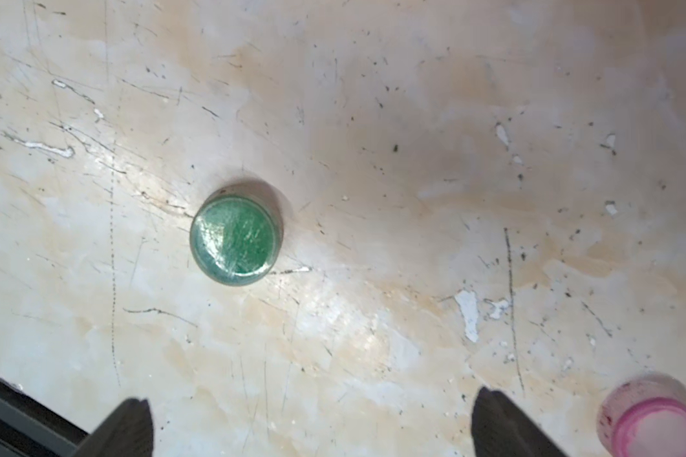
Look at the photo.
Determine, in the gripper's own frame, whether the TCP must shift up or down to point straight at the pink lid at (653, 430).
down
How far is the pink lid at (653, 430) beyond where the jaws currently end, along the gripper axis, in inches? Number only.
1.9
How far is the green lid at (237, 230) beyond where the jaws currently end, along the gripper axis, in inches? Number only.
2.7
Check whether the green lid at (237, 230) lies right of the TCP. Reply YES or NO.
NO
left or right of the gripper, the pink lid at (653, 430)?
right
